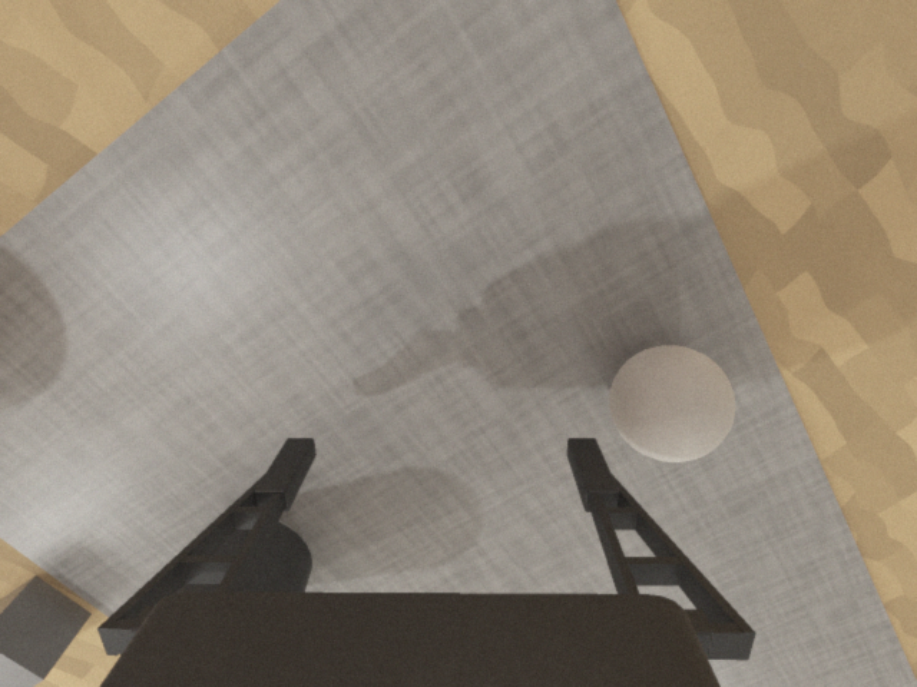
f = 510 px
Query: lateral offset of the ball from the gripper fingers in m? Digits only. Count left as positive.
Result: -0.077
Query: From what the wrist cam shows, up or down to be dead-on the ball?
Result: up
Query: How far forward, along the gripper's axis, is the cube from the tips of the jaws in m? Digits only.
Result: 0.015
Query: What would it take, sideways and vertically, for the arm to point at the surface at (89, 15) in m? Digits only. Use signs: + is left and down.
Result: 0.108, -0.137
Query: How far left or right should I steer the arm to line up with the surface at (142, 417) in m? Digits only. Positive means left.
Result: 0.126
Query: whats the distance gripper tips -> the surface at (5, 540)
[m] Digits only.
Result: 0.220
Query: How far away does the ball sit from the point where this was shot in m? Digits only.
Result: 0.167
